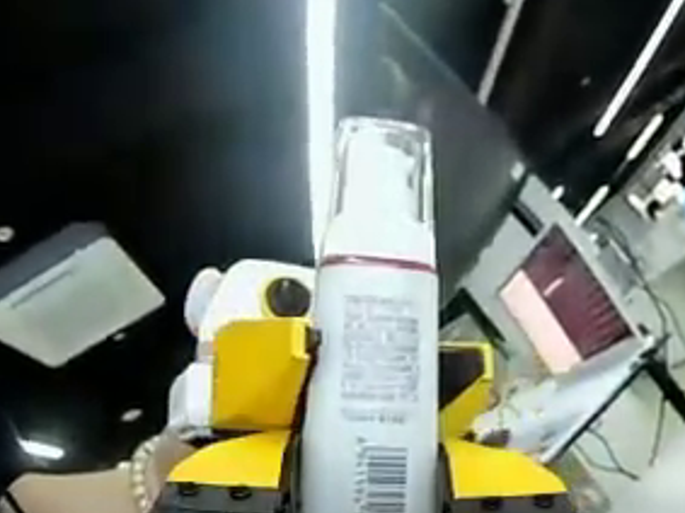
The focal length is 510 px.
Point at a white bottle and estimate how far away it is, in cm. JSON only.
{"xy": [369, 429], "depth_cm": 9.6}
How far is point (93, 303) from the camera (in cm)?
266.8
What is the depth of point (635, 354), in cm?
66.5
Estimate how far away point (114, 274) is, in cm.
261.1
